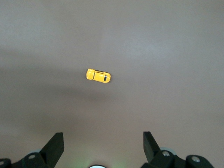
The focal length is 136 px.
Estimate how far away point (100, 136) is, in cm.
67.5
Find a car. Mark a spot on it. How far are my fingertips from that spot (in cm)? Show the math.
Where the fingertips would meet: at (104, 133), depth ≈ 16.4 cm
Car: at (98, 75), depth ≈ 57.4 cm
Forward = object depth - fingertip depth = 57.4 - 16.4 = 41.0 cm
Right of the fingertips ≈ -5.1 cm
Down from the fingertips ≈ -9.8 cm
Straight-line distance = √(forward² + right² + down²) = √(41.0² + (-5.1)² + (-9.8)²) = 42.5 cm
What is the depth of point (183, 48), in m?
0.57
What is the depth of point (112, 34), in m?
0.58
